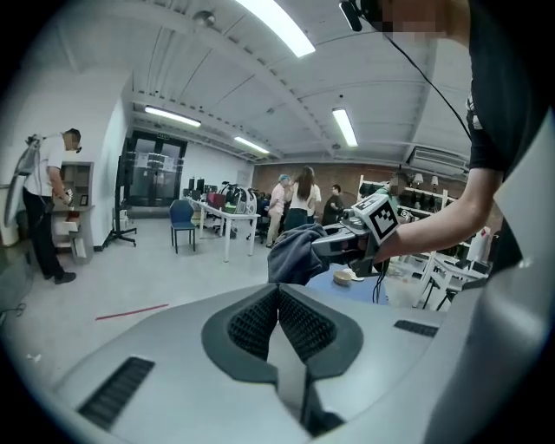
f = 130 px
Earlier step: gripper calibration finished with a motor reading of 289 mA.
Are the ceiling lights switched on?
Yes, the ceiling lights are on.
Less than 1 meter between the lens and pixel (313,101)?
no
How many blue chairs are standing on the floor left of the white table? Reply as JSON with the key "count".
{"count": 1}
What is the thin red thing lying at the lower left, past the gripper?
It's a straight red strip, like a line of tape, on the floor.
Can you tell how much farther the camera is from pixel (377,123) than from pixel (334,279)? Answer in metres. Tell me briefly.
I'd say 1.24 meters.
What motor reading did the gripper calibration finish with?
It finished with a reading of 289 mA.
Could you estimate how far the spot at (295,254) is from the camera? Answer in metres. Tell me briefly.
Somewhere near 0.22 meters.
